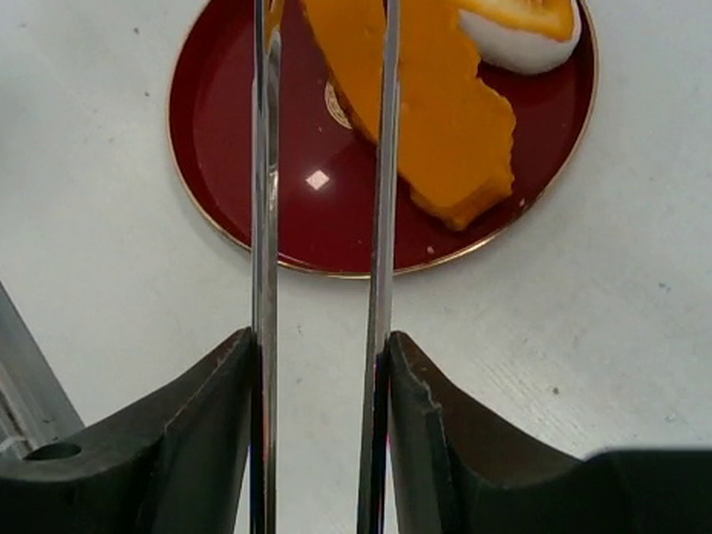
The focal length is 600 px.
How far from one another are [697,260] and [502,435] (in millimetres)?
333

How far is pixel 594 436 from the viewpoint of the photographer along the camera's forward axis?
34.1cm

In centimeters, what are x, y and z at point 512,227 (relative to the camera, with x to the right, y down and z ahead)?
(10.1, -2.6, 38.9)

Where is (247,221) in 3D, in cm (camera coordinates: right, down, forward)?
(-7.6, -3.2, 41.9)

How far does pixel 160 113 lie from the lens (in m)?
0.47

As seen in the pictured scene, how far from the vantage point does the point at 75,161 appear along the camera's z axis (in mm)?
475

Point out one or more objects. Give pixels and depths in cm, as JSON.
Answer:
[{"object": "slice", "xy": [438, 103], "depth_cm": 36.3}]

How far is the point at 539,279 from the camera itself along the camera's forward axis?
0.38m

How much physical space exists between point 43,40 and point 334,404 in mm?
417

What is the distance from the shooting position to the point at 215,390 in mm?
102

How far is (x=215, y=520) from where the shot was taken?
3.97 inches

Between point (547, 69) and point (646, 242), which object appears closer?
point (646, 242)

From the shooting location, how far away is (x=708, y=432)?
0.33 meters

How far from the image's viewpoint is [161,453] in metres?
0.07

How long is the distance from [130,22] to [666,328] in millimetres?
475

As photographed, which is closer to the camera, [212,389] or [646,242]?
[212,389]

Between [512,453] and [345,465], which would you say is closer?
[512,453]

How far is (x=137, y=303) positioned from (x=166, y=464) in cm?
37.6
